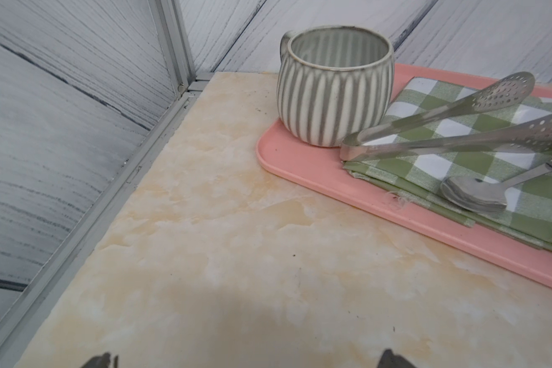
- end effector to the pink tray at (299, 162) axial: 18 centimetres
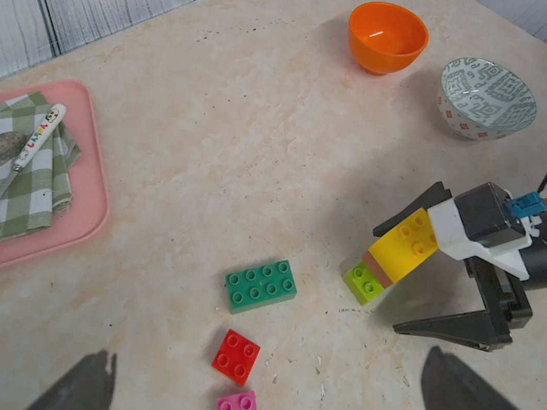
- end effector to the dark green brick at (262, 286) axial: 18 centimetres
